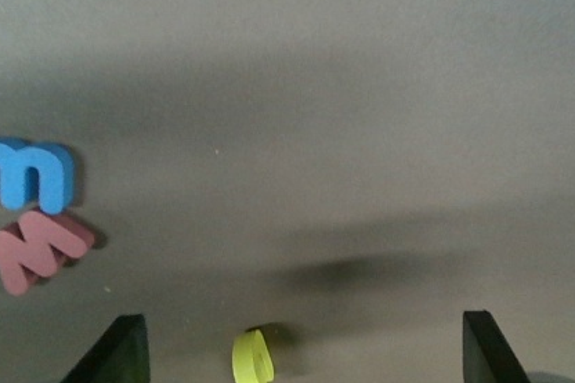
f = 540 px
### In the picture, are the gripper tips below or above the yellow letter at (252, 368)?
above

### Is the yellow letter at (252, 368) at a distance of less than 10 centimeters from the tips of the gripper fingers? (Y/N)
Y

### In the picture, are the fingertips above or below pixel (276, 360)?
above

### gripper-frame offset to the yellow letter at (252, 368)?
2.1 centimeters to the left, then 3.0 centimeters down, then 2.3 centimeters forward

